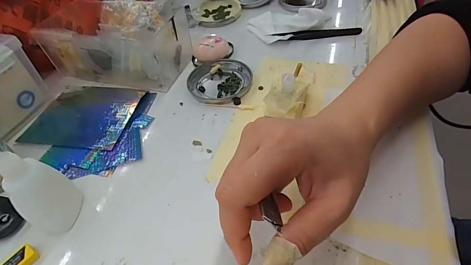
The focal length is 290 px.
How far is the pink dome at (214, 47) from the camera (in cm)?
39.7
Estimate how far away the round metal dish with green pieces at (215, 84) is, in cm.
36.3
